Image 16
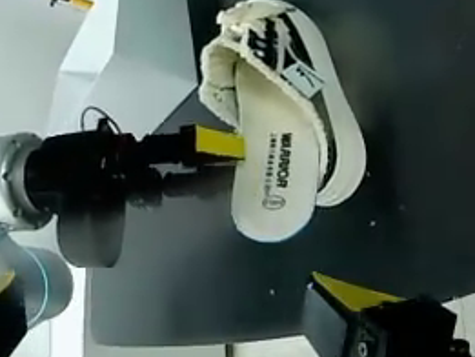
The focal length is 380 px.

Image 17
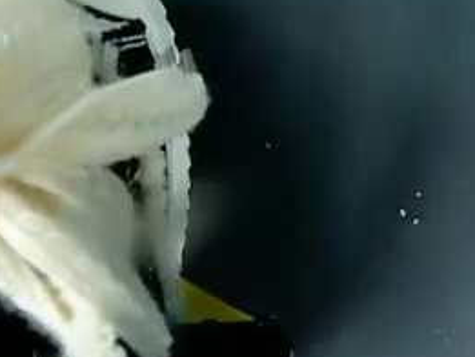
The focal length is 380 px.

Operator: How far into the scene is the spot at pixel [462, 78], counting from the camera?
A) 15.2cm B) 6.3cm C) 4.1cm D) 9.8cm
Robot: A)
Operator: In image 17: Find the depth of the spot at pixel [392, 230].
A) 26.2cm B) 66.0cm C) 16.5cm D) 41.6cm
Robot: C)
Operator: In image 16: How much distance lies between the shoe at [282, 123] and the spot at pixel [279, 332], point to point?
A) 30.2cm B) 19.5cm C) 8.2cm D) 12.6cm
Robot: B)
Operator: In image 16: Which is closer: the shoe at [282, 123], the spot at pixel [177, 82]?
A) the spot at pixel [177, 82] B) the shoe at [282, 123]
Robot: B)
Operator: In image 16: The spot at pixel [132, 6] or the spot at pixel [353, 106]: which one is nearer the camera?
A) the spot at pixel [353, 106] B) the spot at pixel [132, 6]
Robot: A)
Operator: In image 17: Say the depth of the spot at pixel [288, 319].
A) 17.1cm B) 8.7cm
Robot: A)
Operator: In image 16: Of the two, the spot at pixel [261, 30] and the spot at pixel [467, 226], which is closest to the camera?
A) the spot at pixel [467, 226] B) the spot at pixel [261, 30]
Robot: A)
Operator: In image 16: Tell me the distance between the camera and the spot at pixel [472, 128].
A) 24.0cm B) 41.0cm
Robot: A)
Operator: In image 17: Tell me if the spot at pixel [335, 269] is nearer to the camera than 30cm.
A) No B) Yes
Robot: B)
